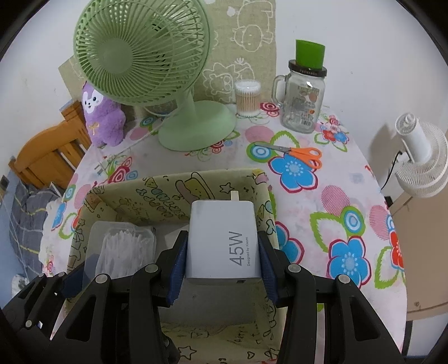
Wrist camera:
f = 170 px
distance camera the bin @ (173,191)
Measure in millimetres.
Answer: Around 163 mm.
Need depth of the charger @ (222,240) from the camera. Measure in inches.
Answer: Around 4.0 in.
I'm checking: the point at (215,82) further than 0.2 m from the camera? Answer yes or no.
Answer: Yes.
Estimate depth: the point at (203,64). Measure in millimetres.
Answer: Around 170 mm.
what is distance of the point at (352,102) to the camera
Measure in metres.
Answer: Around 0.359 m.
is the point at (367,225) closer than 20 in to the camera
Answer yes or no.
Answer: Yes.
